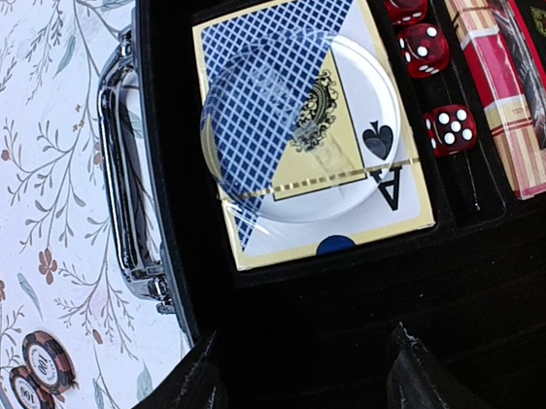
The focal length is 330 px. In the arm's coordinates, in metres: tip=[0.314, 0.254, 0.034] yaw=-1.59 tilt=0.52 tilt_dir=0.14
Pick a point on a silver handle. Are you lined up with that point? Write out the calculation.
Silver handle: pixel (127, 209)
Going straight down, the gripper lands at: (311, 323)
Error right in the picture ≈ -0.079 m
Error up in the picture ≈ 0.042 m
Picture right, in the arm's axes = (cos(yaw), sin(yaw)) = (cos(-1.59), sin(-1.59)) = (-0.019, -1.000)
Picture up, in the arm's axes = (-sin(yaw), cos(yaw)) = (1.000, -0.019)
Move = error right × picture right + error up × picture up = -0.079 × (-0.019, -1.000) + 0.042 × (1.000, -0.019) = (0.044, 0.078) m
Goal = tip + move = (0.314, 0.254) + (0.044, 0.078) = (0.358, 0.332) m
Length of the move = √(0.044² + 0.078²) = 0.090 m
Lined up (within 0.02 m)? 0.090 ≥ 0.02, so no
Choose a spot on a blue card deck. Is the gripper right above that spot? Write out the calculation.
Blue card deck: pixel (374, 193)
Going straight down, the gripper lands at: (311, 323)
Error right in the picture ≈ 0.021 m
Error up in the picture ≈ 0.047 m
Picture right, in the arm's axes = (cos(yaw), sin(yaw)) = (cos(-1.59), sin(-1.59)) = (-0.019, -1.000)
Picture up, in the arm's axes = (-sin(yaw), cos(yaw)) = (1.000, -0.019)
Move = error right × picture right + error up × picture up = 0.021 × (-0.019, -1.000) + 0.047 × (1.000, -0.019) = (0.047, -0.022) m
Goal = tip + move = (0.314, 0.254) + (0.047, -0.022) = (0.361, 0.232) m
Length of the move = √(0.047² + (-0.022)²) = 0.052 m
Lined up (within 0.02 m)? 0.052 ≥ 0.02, so no
